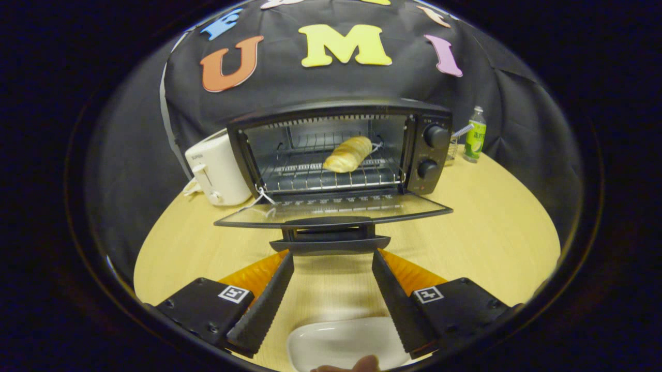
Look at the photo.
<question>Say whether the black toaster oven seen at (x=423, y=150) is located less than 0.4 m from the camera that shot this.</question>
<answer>Yes</answer>
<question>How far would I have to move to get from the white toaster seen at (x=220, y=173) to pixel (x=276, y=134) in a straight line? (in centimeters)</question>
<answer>From the white toaster seen at (x=220, y=173) to pixel (x=276, y=134) it is 15.6 cm.</answer>
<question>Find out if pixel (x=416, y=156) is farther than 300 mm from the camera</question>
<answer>No</answer>
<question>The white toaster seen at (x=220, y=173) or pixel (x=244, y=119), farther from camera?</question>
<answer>Measured from the camera, the farther of the white toaster seen at (x=220, y=173) and pixel (x=244, y=119) is the white toaster seen at (x=220, y=173).</answer>
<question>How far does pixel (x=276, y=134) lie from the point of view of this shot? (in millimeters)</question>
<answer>The camera is separated from pixel (x=276, y=134) by 334 mm.</answer>
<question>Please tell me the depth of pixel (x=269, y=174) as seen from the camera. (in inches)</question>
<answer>In this image, the depth of pixel (x=269, y=174) is roughly 11.5 in.</answer>
